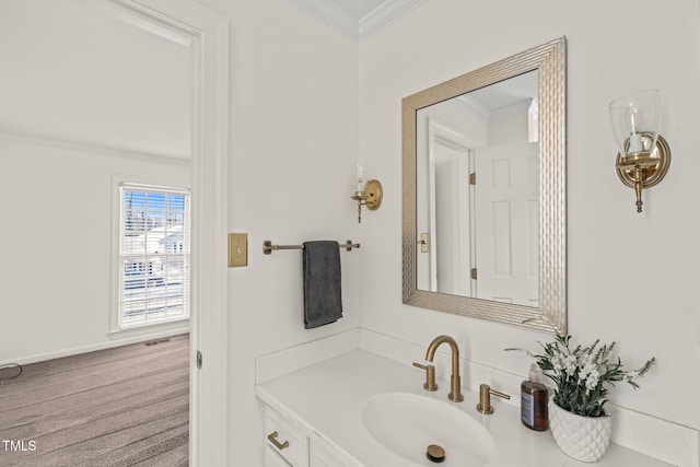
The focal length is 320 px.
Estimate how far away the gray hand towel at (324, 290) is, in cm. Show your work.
Edges: (320, 240), (323, 326)
Actual size ≈ 38.2 cm
Size in the image = √((323 - 320)² + (326 - 240)²) = 86 px
Distance from the camera = focal length × actual size / size in the image = 320 × 38.2 / 86 = 142.1 cm
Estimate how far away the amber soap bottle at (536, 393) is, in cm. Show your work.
Edges: (534, 363), (534, 430)
Actual size ≈ 19.9 cm
Size in the image = 430 - 363 = 67 px
Distance from the camera = focal length × actual size / size in the image = 320 × 19.9 / 67 = 95.0 cm
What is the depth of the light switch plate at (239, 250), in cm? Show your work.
Edges: (237, 232), (237, 267)
Actual size ≈ 13.5 cm
Size in the image = 267 - 232 = 35 px
Distance from the camera = focal length × actual size / size in the image = 320 × 13.5 / 35 = 123.4 cm
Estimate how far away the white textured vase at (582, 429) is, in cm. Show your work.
Edges: (549, 425), (610, 442)
Actual size ≈ 16.3 cm
Size in the image = √((610 - 549)² + (442 - 425)²) = 63 px
Distance from the camera = focal length × actual size / size in the image = 320 × 16.3 / 63 = 82.8 cm
